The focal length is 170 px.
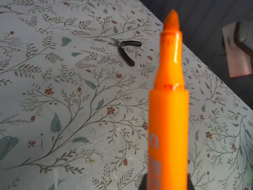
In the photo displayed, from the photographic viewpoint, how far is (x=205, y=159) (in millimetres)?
342

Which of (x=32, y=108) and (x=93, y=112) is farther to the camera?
(x=93, y=112)

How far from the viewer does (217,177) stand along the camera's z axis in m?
0.33

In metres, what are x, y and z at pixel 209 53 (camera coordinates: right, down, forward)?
(0.323, -0.150, 0.605)

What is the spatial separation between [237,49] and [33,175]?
271 millimetres

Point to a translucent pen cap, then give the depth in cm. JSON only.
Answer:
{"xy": [236, 59], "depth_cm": 10.5}

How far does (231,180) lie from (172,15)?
0.39 meters

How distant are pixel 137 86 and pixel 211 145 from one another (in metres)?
0.21

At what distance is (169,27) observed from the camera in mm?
60

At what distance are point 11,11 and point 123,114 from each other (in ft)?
1.00

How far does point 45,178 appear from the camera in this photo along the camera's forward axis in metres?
0.26

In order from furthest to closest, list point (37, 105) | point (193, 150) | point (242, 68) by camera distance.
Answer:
point (193, 150) → point (37, 105) → point (242, 68)

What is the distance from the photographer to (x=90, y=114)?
12.80 inches

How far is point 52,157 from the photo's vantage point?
27.1 centimetres

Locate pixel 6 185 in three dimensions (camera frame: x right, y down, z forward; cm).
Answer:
(-13.5, 9.8, 24.2)

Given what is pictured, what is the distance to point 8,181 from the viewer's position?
0.803 feet

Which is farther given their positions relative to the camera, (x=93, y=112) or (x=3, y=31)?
(x=3, y=31)

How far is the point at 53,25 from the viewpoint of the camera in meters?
0.42
